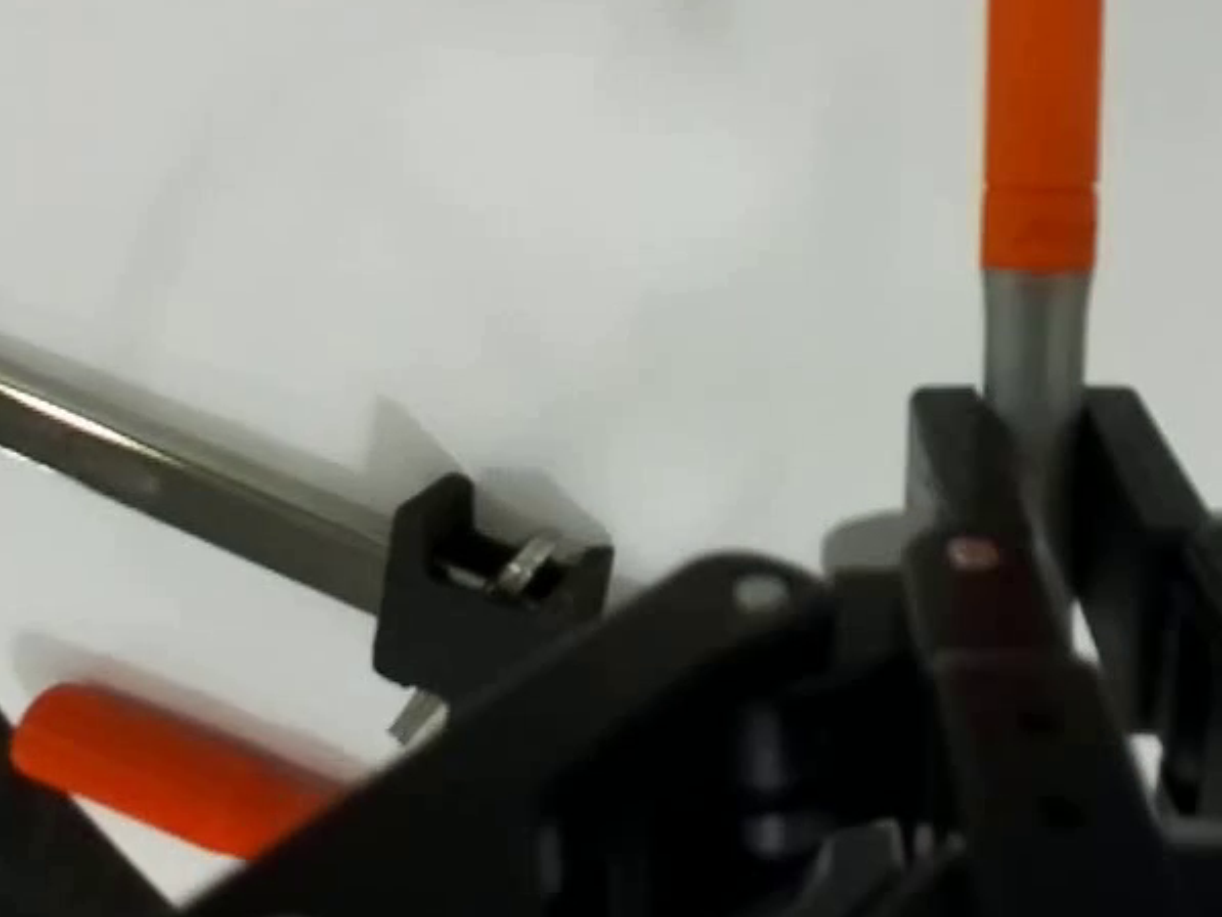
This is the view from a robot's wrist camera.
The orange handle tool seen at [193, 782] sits 13.3 in from the camera.
